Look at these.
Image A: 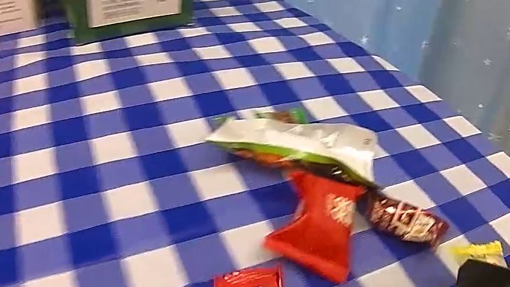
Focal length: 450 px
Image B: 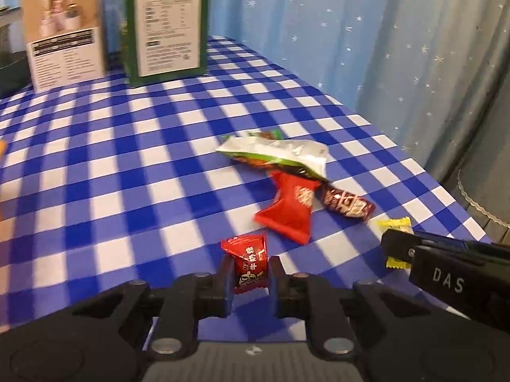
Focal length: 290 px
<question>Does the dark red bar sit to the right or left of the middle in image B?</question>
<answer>right</answer>
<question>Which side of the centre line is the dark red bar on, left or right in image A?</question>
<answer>right</answer>
